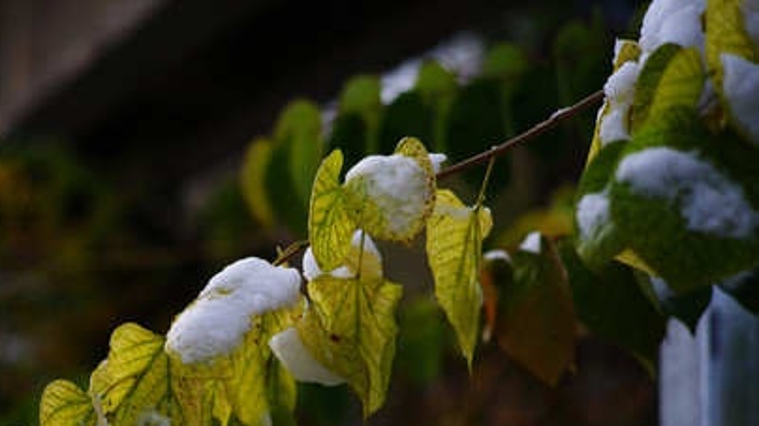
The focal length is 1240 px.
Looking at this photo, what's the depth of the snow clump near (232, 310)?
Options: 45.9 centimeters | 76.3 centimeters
45.9 centimeters
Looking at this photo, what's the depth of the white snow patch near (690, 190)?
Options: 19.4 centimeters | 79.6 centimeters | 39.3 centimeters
39.3 centimeters
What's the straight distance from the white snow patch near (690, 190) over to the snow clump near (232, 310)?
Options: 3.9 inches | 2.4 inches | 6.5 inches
6.5 inches
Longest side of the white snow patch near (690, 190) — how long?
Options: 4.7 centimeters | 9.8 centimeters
4.7 centimeters
